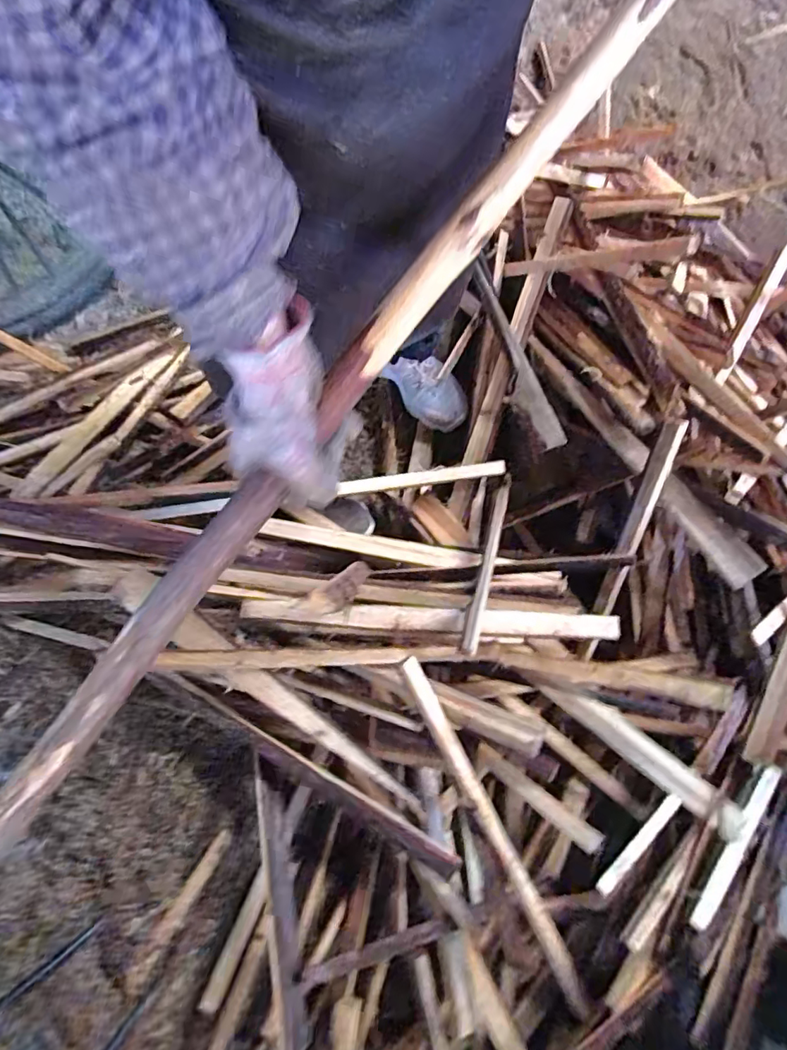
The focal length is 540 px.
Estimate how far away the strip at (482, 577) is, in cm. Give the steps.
Edges: (504, 478), (467, 656)
Actual span ≈ 25.3 cm
Span in the image = √((504 - 467)² + (656 - 478)²) = 182 px
Distance = focal length · actual span / span in the image = 540 · 25.3 / 182 = 75.1 cm
